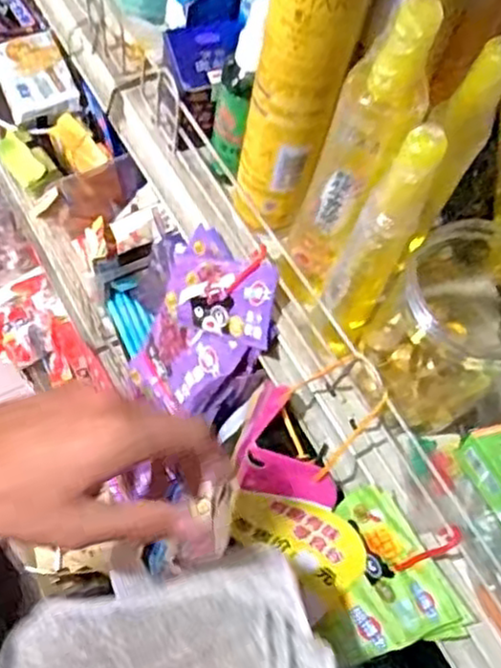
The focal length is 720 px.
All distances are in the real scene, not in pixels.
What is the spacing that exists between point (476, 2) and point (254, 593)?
352 millimetres

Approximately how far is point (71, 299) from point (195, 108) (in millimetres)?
509

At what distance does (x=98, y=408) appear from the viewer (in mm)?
342

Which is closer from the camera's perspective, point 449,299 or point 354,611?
point 354,611

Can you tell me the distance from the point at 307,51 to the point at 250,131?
8.9 cm

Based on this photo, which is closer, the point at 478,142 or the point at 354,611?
the point at 478,142

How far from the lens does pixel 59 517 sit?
324mm

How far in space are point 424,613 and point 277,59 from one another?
1.106 feet

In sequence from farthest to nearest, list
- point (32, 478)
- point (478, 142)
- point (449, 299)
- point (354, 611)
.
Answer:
point (449, 299) > point (354, 611) > point (478, 142) > point (32, 478)

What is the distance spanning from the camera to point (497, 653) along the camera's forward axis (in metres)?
0.426

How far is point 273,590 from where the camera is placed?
0.407 m

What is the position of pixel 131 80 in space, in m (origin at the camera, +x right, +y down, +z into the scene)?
(-0.101, -0.207, 0.611)

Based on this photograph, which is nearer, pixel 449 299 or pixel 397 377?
pixel 397 377

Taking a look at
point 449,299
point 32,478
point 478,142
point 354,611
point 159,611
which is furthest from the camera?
point 449,299

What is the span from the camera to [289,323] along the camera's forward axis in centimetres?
52.3

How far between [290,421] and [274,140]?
0.188 m

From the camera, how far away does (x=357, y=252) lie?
421 millimetres

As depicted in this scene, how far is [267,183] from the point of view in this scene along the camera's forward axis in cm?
49.7

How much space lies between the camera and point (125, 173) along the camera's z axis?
1.012 metres

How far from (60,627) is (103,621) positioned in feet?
0.079

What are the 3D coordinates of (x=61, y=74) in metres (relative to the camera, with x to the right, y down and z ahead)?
(-0.255, -0.342, 0.972)

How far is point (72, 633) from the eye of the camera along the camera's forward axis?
37.5 centimetres

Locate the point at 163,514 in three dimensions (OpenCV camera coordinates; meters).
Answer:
(-0.043, 0.089, 0.344)
